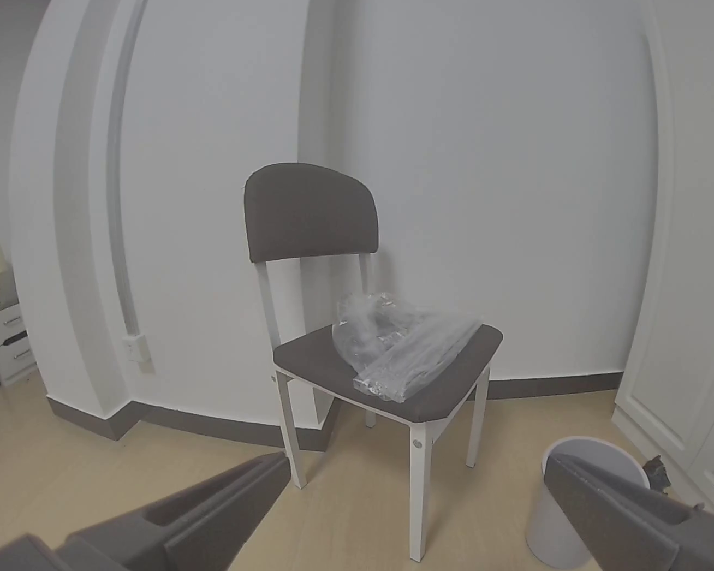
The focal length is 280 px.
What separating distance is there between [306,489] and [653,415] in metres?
1.076

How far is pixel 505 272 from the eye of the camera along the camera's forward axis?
88.7 centimetres

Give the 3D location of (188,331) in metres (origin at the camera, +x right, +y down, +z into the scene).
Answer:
(-0.517, 0.126, 0.809)

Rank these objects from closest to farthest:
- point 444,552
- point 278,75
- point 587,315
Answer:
point 444,552, point 278,75, point 587,315

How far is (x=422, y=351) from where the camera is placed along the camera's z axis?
0.428m

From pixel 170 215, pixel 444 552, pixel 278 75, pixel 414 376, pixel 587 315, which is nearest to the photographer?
pixel 414 376

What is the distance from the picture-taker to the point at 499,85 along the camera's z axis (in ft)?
2.491

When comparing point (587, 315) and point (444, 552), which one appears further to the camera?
point (587, 315)

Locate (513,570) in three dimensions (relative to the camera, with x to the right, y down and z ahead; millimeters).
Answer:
(299, 597, 349)

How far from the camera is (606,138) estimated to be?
28.09 inches

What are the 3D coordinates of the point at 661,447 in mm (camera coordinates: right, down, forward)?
(883, 466, 438)

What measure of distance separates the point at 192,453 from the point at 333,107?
1.206 meters

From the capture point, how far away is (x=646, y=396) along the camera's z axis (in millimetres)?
554

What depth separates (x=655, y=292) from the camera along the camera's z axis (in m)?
0.571

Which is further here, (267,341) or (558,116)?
(558,116)

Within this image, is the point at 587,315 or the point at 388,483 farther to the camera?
the point at 587,315

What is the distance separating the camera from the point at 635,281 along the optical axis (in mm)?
793

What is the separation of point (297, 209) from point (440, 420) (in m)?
0.480

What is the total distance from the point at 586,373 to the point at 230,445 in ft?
4.643

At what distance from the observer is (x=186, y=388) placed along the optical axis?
863 mm

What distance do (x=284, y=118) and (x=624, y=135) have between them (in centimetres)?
113.8

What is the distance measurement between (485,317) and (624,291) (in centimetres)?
61.7

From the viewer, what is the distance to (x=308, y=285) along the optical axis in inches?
29.67
